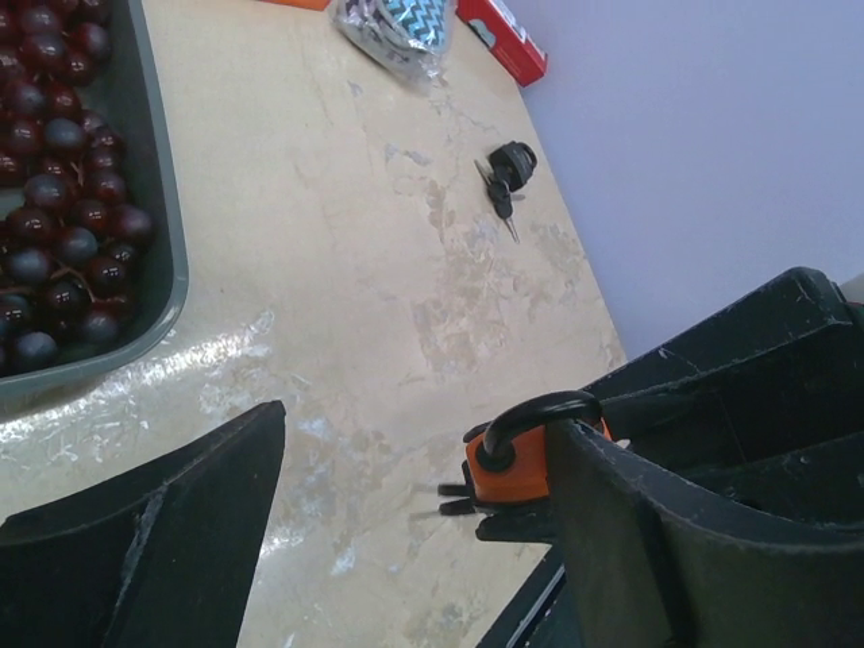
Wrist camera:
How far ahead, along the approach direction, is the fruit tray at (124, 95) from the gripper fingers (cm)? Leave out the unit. 24.3
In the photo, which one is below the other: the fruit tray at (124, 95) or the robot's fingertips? the robot's fingertips
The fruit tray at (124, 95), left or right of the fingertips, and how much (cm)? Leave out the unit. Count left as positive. 18.6
